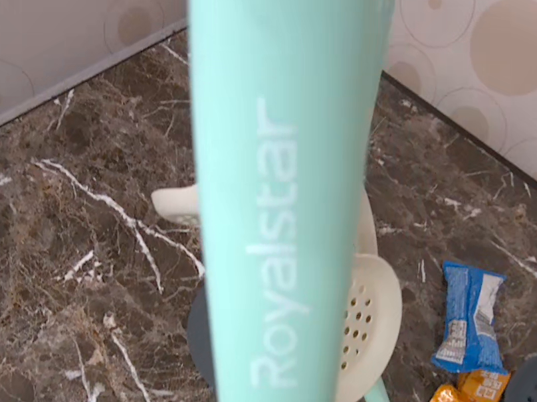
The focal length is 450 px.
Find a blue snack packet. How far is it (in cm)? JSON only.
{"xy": [470, 348], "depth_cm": 41.1}
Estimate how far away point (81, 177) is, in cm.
52.3
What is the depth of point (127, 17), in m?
0.663
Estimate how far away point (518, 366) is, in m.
0.438
